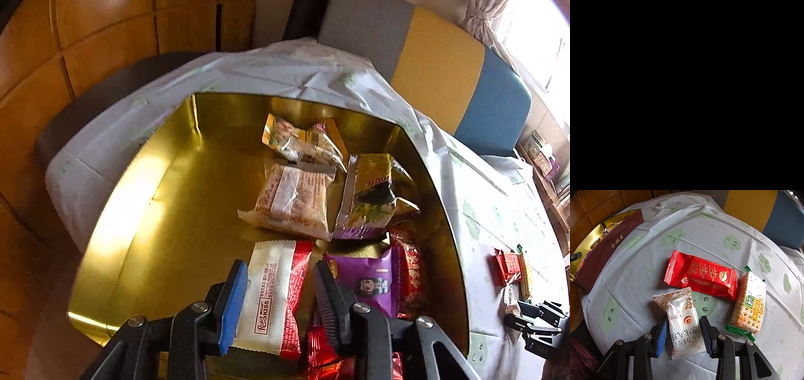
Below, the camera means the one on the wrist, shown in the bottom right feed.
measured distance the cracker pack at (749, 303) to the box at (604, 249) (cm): 28.8
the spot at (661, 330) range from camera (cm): 8.3
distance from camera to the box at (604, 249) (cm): 14.9
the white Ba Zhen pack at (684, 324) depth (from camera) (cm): 10.5
